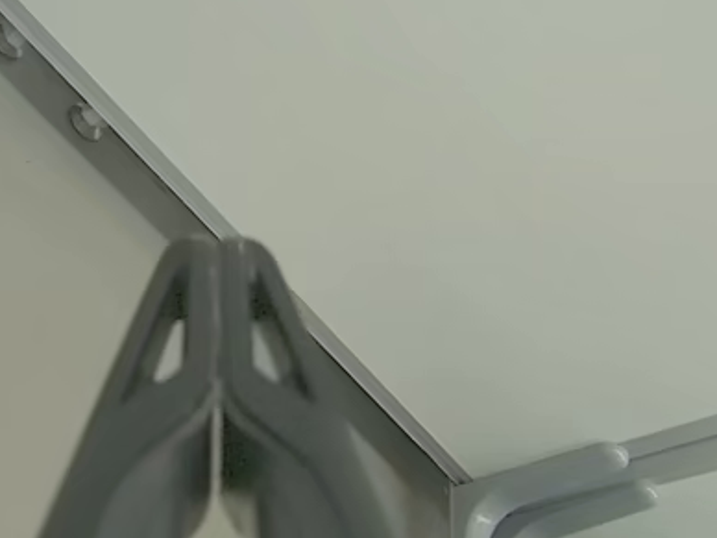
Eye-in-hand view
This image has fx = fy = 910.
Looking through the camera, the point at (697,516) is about 102.3 centimeters away.
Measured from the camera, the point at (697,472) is 97.2 centimeters away.
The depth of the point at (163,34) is 68.1 centimeters.
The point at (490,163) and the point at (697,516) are 50.1 centimeters apart.
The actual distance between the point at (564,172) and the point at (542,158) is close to 2.3 centimeters.
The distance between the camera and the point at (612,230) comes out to 78.0 centimeters.
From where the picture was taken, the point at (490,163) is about 74.4 centimeters away.
